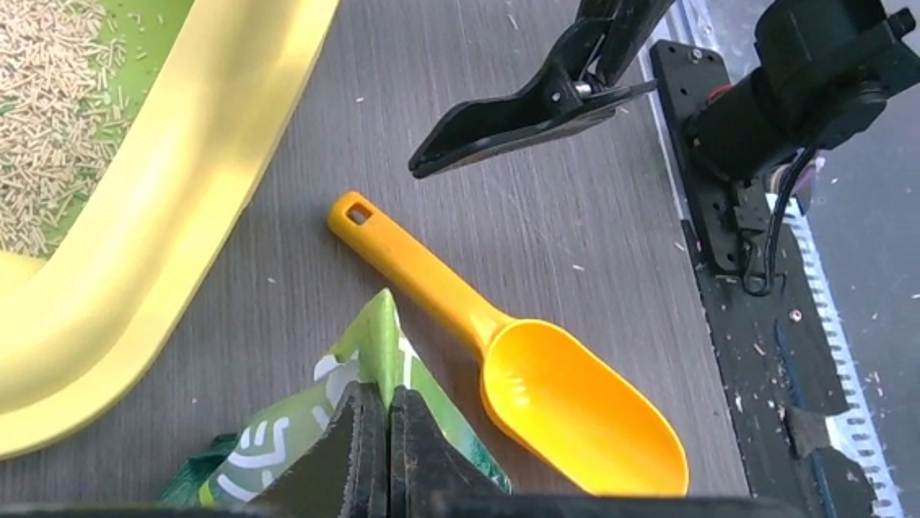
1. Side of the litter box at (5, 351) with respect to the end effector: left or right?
Left.
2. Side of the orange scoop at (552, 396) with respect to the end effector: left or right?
Right.
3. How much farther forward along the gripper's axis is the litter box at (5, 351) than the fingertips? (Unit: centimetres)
3.1 cm.
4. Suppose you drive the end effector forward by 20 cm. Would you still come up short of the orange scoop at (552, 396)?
Nope.
